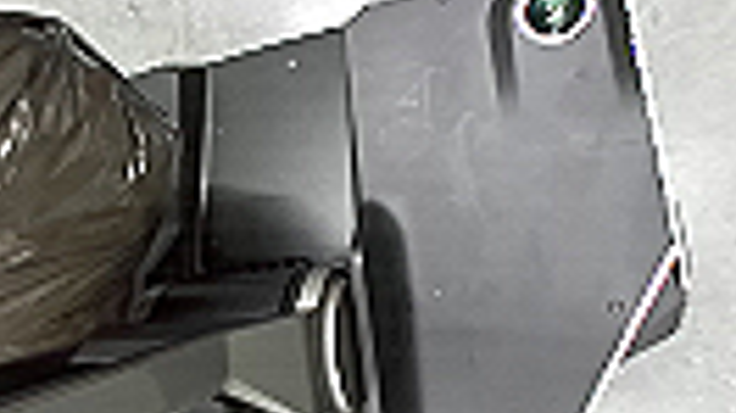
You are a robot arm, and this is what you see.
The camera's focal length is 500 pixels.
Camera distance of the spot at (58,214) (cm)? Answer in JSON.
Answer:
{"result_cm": 27.6}
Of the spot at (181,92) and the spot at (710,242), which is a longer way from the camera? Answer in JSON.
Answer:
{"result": "spot at (710,242)"}
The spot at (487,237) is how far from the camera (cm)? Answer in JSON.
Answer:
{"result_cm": 39.8}
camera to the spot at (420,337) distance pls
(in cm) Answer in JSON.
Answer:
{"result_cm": 39.4}
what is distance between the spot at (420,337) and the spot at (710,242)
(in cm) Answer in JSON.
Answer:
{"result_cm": 42.9}
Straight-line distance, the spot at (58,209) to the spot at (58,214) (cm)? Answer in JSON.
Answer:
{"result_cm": 0.3}
